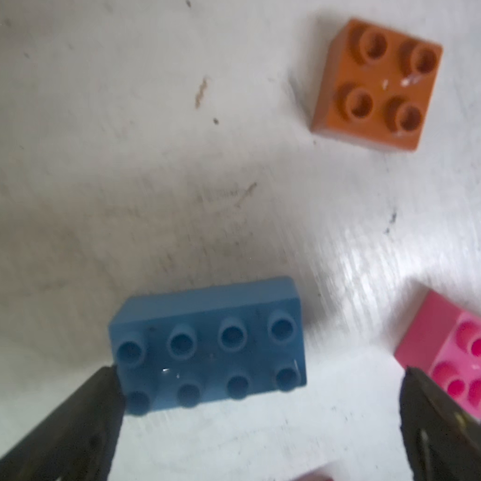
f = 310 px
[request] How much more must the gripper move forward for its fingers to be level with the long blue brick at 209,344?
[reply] Approximately 0.9 centimetres
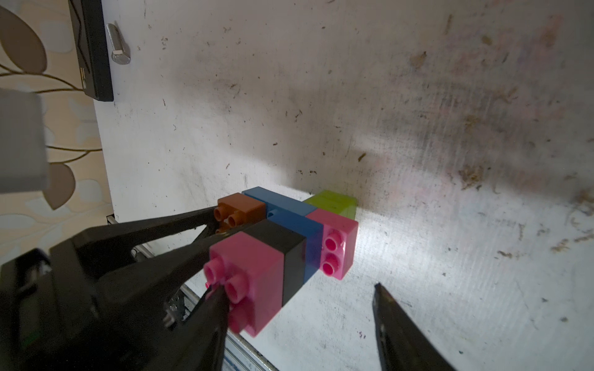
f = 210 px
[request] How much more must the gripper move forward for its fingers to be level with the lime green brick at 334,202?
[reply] Approximately 8.3 centimetres
